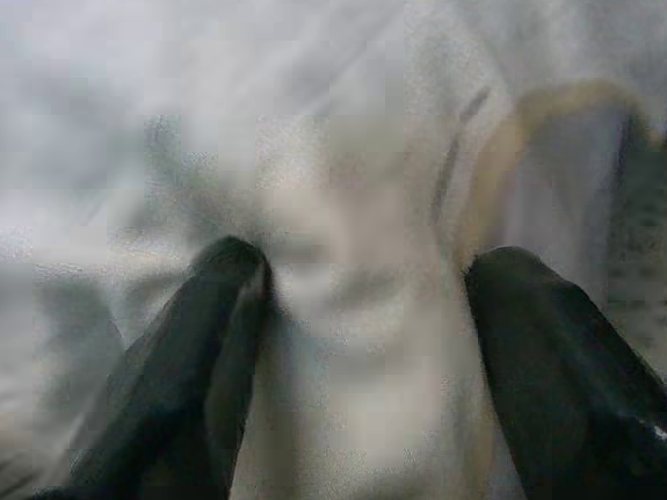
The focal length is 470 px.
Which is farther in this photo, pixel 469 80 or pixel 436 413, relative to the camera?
pixel 469 80

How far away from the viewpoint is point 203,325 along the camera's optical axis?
0.214ft

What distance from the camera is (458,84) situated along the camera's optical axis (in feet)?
0.322

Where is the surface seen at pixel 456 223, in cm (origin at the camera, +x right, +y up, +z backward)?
(2.5, 0.5, -9.7)

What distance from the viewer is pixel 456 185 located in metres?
0.097

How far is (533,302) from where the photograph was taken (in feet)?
0.238

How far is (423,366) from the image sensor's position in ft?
0.261

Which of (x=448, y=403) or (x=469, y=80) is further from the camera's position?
(x=469, y=80)

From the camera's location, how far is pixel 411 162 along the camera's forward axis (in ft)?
0.291

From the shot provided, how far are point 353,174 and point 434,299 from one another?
1.02 inches

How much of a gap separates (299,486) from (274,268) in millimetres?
40

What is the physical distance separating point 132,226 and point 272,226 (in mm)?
30

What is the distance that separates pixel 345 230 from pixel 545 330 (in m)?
0.034

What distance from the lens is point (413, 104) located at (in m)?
0.092

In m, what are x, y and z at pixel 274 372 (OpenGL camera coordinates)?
(-0.011, -0.023, -0.089)

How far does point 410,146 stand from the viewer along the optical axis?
0.089m

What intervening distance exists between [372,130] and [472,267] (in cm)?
3.4

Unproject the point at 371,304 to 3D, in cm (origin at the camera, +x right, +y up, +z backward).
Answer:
(0.7, -0.9, -8.1)

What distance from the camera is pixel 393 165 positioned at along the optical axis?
8.6 cm
